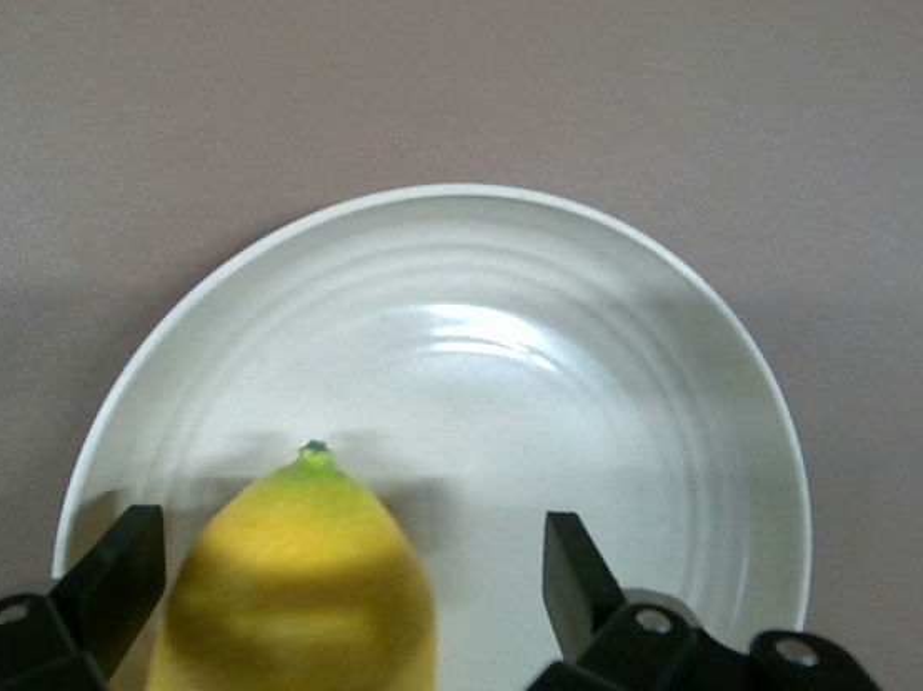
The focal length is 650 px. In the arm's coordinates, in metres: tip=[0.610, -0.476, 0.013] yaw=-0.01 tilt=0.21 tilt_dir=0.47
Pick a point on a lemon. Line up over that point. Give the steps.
Lemon: at (302, 585)
Going straight down, the gripper lands at: (354, 542)
Gap right in the image ≈ -0.015 m
Gap up in the image ≈ 0.006 m (measured in the arm's xy plane; from this camera angle, the point appears below the landing spot)
Image right, in the arm's axes = (cos(yaw), sin(yaw)) = (cos(-0.01), sin(-0.01)) = (1.000, -0.010)
Image up, in the arm's axes = (-sin(yaw), cos(yaw)) = (0.010, 1.000)
Move = gap right × image right + gap up × image up = -0.015 × (1.000, -0.010) + 0.006 × (0.010, 1.000) = (-0.015, 0.006) m
New position = tip + move = (0.610, -0.476) + (-0.015, 0.006) = (0.595, -0.470) m
Distance to move = √((-0.015)² + 0.006²) = 0.016 m
Lined up to begin with (within 0.02 m)? 0.016 < 0.02, so yes
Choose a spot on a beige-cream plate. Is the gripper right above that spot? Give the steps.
Beige-cream plate: at (607, 392)
Going straight down, the gripper lands at: (354, 542)
Gap right in the image ≈ 0.073 m
Gap up in the image ≈ 0.035 m
Image right, in the arm's axes = (cos(yaw), sin(yaw)) = (cos(-0.01), sin(-0.01)) = (1.000, -0.010)
Image up, in the arm's axes = (-sin(yaw), cos(yaw)) = (0.010, 1.000)
Move = gap right × image right + gap up × image up = 0.073 × (1.000, -0.010) + 0.035 × (0.010, 1.000) = (0.073, 0.034) m
New position = tip + move = (0.610, -0.476) + (0.073, 0.034) = (0.683, -0.442) m
Distance to move = √(0.073² + 0.034²) = 0.081 m
Lined up (within 0.02 m)? 0.081 ≥ 0.02, so no
